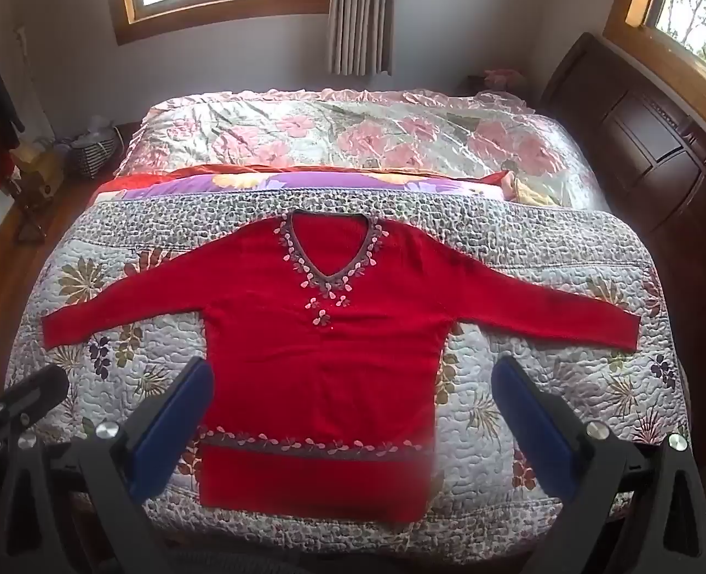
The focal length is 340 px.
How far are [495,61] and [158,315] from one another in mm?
2215

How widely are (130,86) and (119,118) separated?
29.6 cm

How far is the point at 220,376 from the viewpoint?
0.539 metres

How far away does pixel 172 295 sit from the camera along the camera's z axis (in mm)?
609

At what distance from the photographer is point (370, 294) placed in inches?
24.33

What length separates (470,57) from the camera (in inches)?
63.84

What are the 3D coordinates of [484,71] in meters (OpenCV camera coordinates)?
(0.826, -1.324, 1.657)

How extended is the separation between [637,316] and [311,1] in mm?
1985

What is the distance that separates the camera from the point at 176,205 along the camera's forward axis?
71.0cm

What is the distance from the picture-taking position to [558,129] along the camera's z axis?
1117 mm

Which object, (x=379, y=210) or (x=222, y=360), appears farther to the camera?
(x=379, y=210)

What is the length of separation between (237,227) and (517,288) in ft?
1.954

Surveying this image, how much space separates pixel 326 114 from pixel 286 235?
34.61 inches

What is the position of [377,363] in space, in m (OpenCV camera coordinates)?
(0.041, 0.129, 0.557)

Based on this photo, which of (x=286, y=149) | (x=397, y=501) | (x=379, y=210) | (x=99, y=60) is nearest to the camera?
(x=397, y=501)

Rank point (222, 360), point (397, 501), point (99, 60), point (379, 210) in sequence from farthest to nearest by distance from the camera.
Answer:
1. point (99, 60)
2. point (379, 210)
3. point (222, 360)
4. point (397, 501)

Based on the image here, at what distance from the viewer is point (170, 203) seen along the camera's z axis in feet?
2.353

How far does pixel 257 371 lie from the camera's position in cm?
54.5

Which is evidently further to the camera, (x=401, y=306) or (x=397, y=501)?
(x=401, y=306)

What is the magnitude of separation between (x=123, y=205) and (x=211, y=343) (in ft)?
1.650

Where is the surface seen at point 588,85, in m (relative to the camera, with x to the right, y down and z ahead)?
(1.096, -0.911, 1.054)

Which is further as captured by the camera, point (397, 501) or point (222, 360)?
point (222, 360)

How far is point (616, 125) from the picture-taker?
0.932 m
